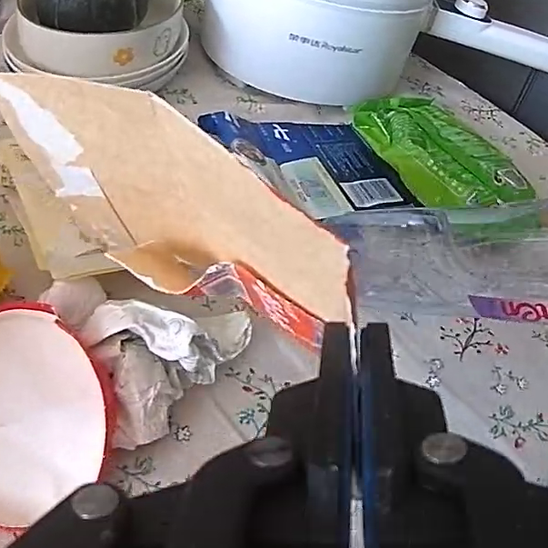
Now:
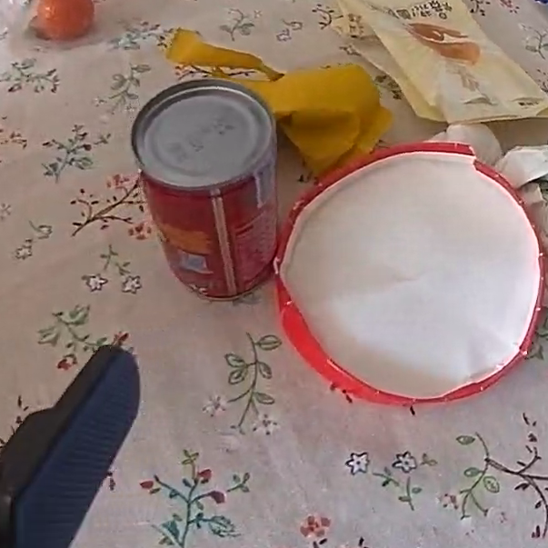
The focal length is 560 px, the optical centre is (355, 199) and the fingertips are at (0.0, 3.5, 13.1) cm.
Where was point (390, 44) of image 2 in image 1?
[25, 198]
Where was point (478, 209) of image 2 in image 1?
[58, 363]
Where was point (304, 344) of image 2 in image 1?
out of view
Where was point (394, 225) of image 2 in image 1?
out of view
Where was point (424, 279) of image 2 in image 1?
[14, 426]
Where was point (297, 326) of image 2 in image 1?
out of view
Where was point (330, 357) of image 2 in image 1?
out of view
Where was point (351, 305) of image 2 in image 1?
out of view
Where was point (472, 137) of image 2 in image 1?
[65, 294]
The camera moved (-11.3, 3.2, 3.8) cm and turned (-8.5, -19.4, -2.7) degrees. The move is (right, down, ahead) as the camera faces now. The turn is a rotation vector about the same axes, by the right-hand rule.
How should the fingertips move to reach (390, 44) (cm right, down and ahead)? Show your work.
Match in image 1: (25, 198)
Lens distortion: too large to triangulate
Depth by eye ≈ 32.1 cm
Right of the camera ≈ 2.1 cm
Down from the camera ≈ -9.1 cm
From the fingertips = (right, down, depth) − fingertips = (2.1, -9.1, 32.1) − (0.0, 3.5, 13.1) = (2.1, -12.6, 19.0) cm
Is that point where the fingertips would close? no
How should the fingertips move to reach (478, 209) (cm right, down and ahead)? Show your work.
Match in image 1: (58, 363)
Lens distortion: too large to triangulate
Depth by eye ≈ 24.6 cm
Right of the camera = (x − centre x) × depth / focal length = (478 − 355) × 24.6 / 560 = 5.4 cm
Down from the camera = (y − centre y) × depth / focal length = (209 − 199) × 24.6 / 560 = 0.4 cm
From the fingertips = (right, down, depth) − fingertips = (5.4, 0.4, 24.6) − (0.0, 3.5, 13.1) = (5.4, -3.1, 11.5) cm
Is that point where the fingertips would close? no
